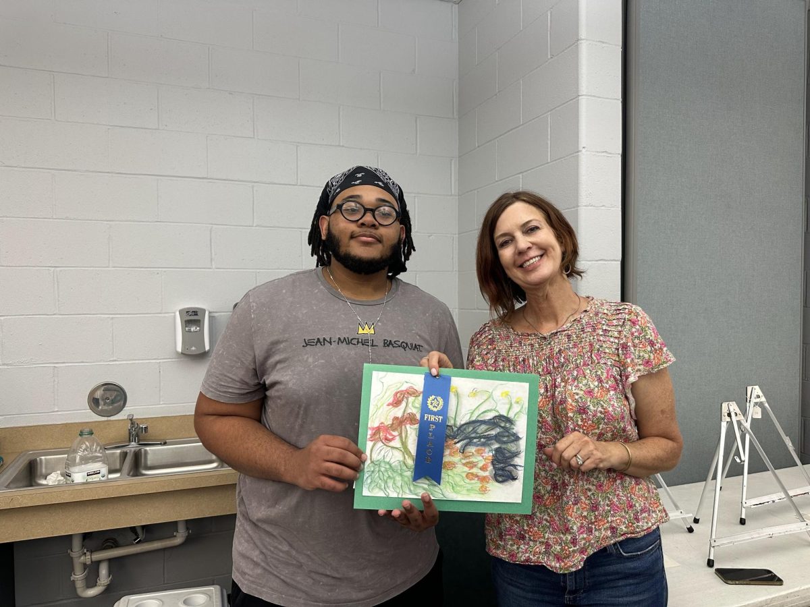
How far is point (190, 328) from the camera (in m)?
2.49
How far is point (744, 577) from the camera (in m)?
1.58
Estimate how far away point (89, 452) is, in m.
2.15
